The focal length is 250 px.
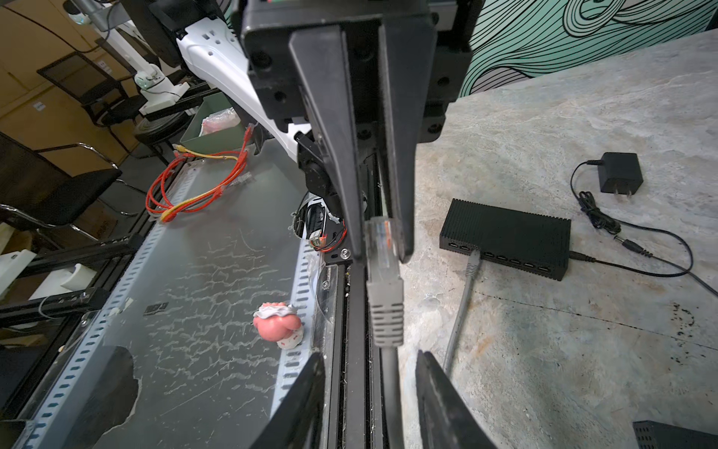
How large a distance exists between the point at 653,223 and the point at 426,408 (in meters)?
0.392

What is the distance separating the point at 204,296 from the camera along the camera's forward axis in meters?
0.403

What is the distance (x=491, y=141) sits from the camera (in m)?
0.452

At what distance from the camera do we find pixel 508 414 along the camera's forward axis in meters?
0.233

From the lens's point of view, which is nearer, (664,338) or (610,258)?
(664,338)

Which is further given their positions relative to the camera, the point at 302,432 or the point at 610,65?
the point at 610,65

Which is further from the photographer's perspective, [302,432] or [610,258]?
[610,258]

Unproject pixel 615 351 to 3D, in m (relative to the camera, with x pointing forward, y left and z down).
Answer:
(0.240, -0.233, 0.116)

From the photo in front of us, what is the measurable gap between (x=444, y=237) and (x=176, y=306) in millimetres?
429

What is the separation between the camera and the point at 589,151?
38.6cm

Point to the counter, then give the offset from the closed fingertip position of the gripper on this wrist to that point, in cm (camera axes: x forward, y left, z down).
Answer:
[582,369], offset (14.4, -20.2, 8.1)

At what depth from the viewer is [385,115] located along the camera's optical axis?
0.295 feet

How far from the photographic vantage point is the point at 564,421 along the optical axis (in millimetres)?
221

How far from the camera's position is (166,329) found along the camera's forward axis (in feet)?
1.260

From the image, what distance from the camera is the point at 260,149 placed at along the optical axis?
0.635 meters

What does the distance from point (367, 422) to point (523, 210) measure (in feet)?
1.206

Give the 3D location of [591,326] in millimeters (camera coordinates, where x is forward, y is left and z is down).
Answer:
(256, -224, 101)

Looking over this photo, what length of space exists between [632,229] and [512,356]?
21.1cm

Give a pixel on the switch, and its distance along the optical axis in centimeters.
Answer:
(505, 233), 31.1 centimeters

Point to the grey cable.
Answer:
(390,388)
